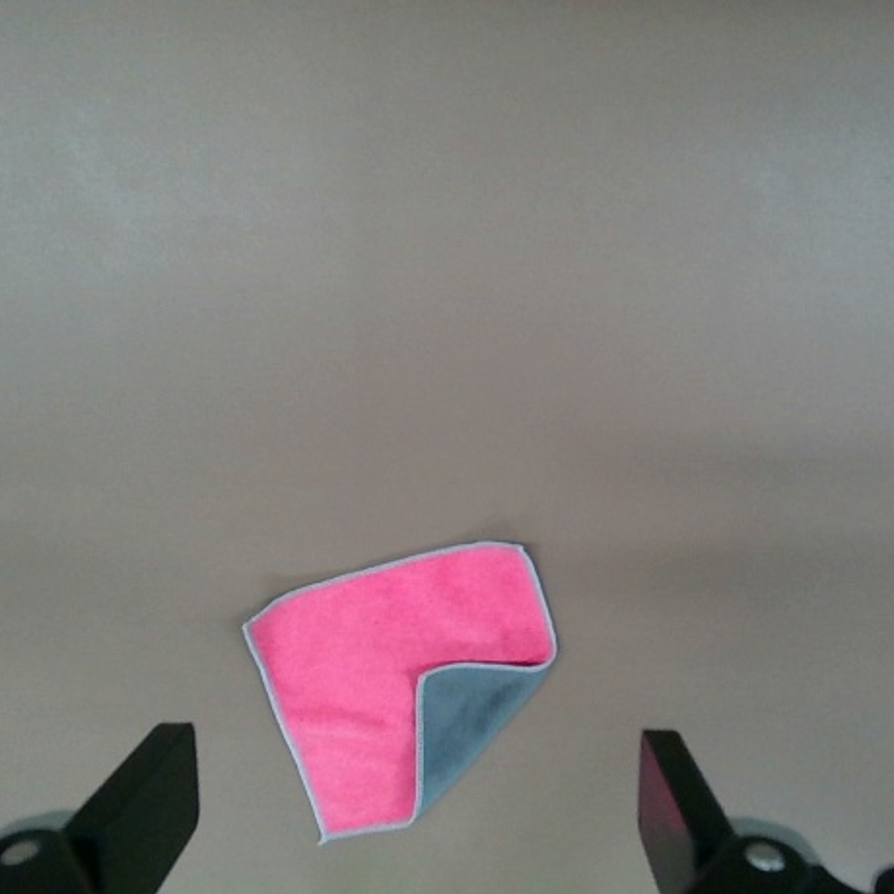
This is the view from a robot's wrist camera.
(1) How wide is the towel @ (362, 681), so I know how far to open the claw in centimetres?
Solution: 24.5 centimeters
